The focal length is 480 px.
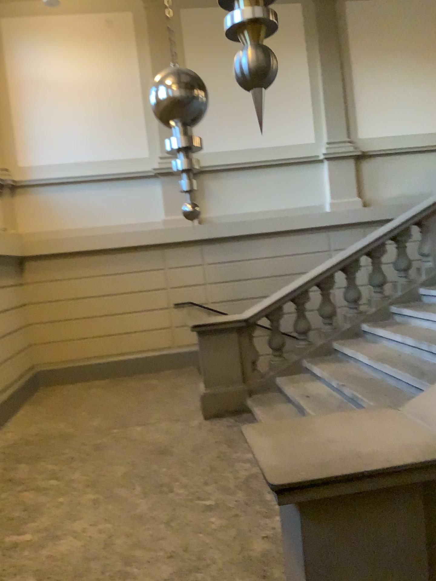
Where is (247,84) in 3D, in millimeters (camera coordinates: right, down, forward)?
(101, -664, 1607)

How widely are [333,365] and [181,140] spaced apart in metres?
2.67

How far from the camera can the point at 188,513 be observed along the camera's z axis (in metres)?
3.07

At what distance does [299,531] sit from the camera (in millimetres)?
1478

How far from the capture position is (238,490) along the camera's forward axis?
3.29 meters

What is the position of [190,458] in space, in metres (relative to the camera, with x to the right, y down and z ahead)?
(-0.21, 1.41, 3.91)

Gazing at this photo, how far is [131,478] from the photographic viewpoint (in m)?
3.66

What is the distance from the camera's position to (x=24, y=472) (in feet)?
13.1

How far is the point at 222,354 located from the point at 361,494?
349 centimetres

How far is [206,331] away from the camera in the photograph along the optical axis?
16.2 feet

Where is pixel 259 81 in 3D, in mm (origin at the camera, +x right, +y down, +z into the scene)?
(138, -666, 1595)

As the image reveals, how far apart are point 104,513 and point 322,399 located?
6.44 ft

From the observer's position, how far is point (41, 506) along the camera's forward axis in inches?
133

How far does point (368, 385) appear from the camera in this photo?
12.8 ft

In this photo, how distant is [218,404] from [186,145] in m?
2.57

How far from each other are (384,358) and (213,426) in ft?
5.53

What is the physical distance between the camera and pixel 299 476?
1369mm

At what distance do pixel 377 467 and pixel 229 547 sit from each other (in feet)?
5.23
